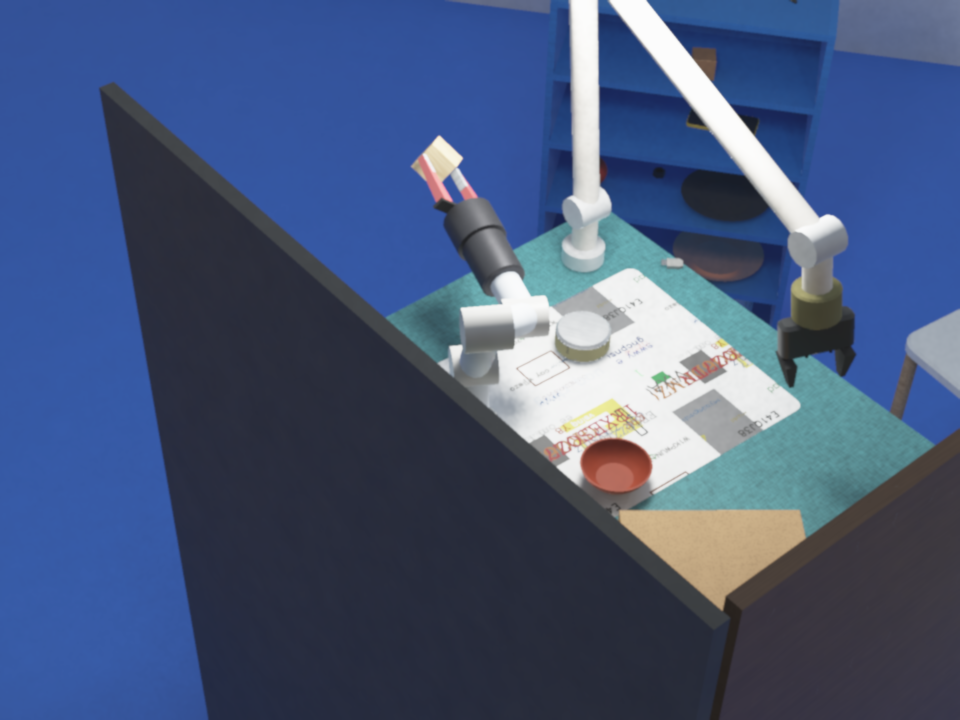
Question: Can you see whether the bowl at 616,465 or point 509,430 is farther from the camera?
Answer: Between the bowl at 616,465 and point 509,430, the one lying at greater depth is the bowl at 616,465.

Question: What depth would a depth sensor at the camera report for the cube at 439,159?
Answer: The cube at 439,159 appears at a camera distance of 244 cm.

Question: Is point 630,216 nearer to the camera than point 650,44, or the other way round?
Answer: Of point 650,44 and point 630,216, the one in front from the camera's view is point 650,44.

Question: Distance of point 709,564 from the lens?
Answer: Point 709,564 lies at roughly 210 cm from the camera.

